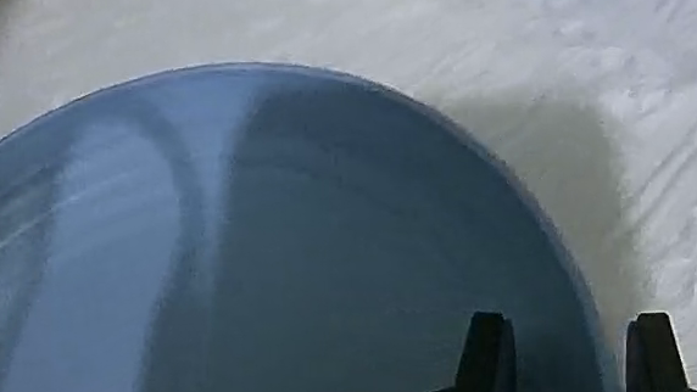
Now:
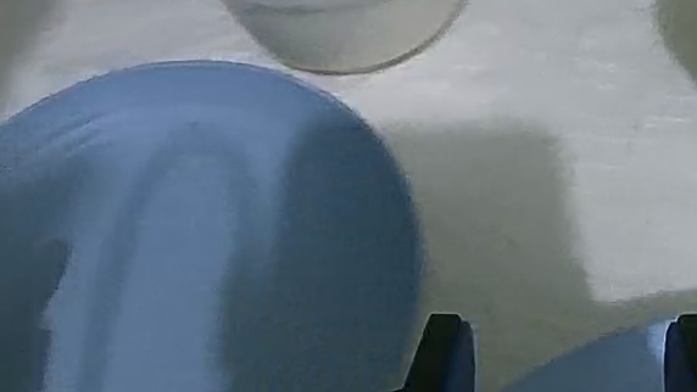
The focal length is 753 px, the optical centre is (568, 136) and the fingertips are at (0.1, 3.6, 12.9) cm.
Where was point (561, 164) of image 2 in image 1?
[107, 26]
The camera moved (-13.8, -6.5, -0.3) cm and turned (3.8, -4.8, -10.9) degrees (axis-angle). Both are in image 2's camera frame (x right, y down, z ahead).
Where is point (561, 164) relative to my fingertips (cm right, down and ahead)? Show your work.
In image 1: (107, 26)
Lens distortion: too large to triangulate
Depth by eye ≈ 25.9 cm
Right of the camera = (x - centre x) · depth / focal length = (561 - 568) · 25.9 / 753 = -0.2 cm
Down from the camera = (y - centre y) · depth / focal length = (164 - 136) · 25.9 / 753 = 1.0 cm
From the fingertips = (right, down, depth) - fingertips = (-0.2, 1.0, 25.9) - (0.1, 3.6, 12.9) = (-0.3, -2.6, 13.0) cm
Would closing now pinch that exact spot? no
